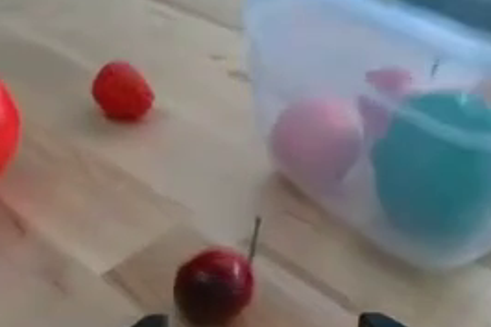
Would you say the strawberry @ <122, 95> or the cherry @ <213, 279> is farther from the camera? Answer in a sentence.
From the camera's viewpoint, the farther of the strawberry @ <122, 95> and the cherry @ <213, 279> is the strawberry.
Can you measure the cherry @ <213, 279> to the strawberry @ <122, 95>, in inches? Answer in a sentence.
The strawberry @ <122, 95> lies at a distance from the cherry @ <213, 279> of about 4.8 in.
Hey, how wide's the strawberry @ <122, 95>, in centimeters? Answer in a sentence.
The real-world width of the strawberry @ <122, 95> is close to 2.6 cm.
